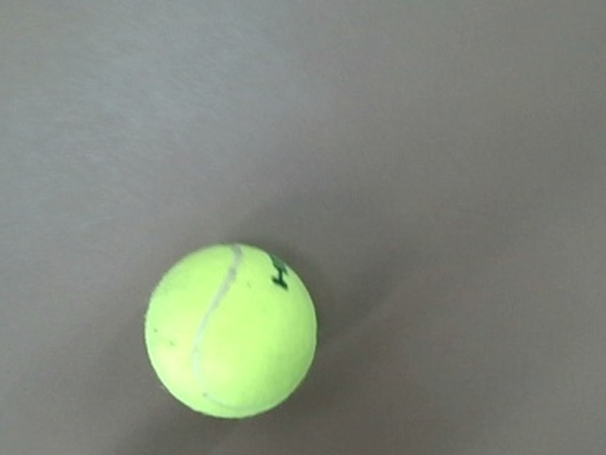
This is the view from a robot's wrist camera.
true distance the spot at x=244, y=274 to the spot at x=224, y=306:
1.1 cm.
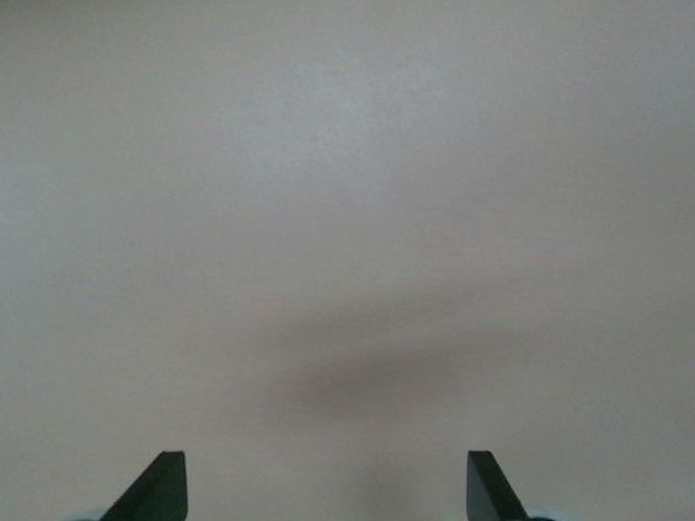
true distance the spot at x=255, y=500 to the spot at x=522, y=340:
40.9 cm.
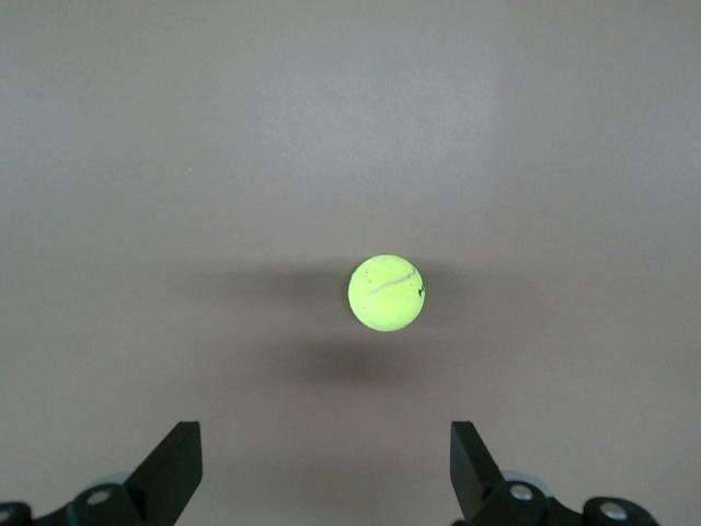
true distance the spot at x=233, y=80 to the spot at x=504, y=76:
21.0 cm.
